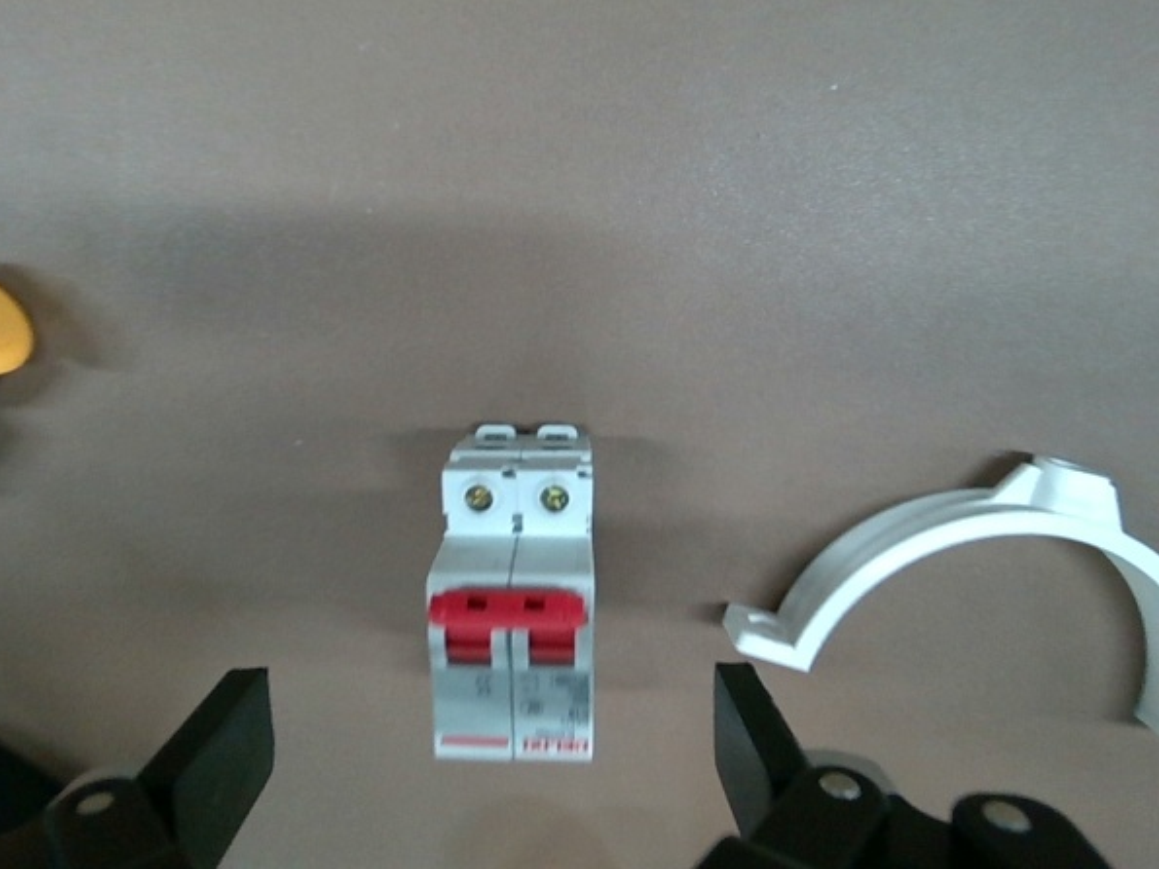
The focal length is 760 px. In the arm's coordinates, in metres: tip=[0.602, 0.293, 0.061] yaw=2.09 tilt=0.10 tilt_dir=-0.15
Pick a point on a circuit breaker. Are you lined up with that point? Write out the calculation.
Circuit breaker: pixel (511, 599)
Spot straight below the gripper: (492, 678)
Error right in the picture ≈ 0.005 m
Error up in the picture ≈ 0.023 m
Picture right, in the arm's axes = (cos(yaw), sin(yaw)) = (cos(2.09), sin(2.09)) = (-0.496, 0.868)
Picture up, in the arm's axes = (-sin(yaw), cos(yaw)) = (-0.868, -0.496)
Move = error right × picture right + error up × picture up = 0.005 × (-0.496, 0.868) + 0.023 × (-0.868, -0.496) = (-0.022, -0.007) m
New position = tip + move = (0.602, 0.293) + (-0.022, -0.007) = (0.580, 0.286) m
Length of the move = √((-0.022)² + (-0.007)²) = 0.023 m
Lined up (within 0.02 m)? 0.023 ≥ 0.02, so no
